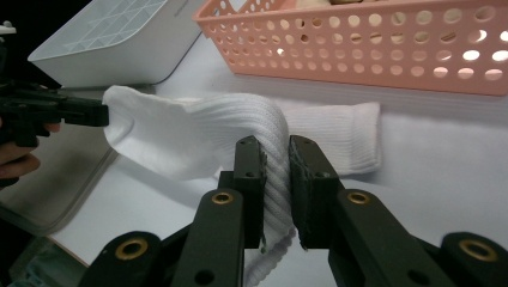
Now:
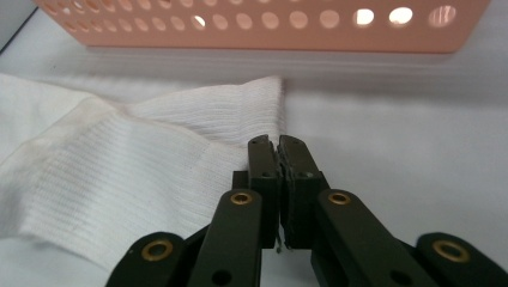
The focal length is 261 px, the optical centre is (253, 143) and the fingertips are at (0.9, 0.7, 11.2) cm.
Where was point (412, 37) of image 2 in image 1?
[473, 84]
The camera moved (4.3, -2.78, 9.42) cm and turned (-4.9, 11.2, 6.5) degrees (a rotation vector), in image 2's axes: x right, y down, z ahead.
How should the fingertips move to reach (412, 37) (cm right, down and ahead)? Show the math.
In image 1: (473, 84)
Lens distortion: small, but the parallax is too slight for a reliable depth
Depth: about 11.8 cm
Right of the camera = (x - centre x) * depth / focal length = (412 - 253) * 11.8 / 261 = 7.2 cm
Down from the camera = (y - centre y) * depth / focal length = (37 - 143) * 11.8 / 261 = -4.8 cm
From the fingertips = (right, down, depth) - fingertips = (7.2, -4.8, 11.8) - (0.9, 0.7, 11.2) = (6.3, -5.5, 0.6) cm
Between the fingers? no
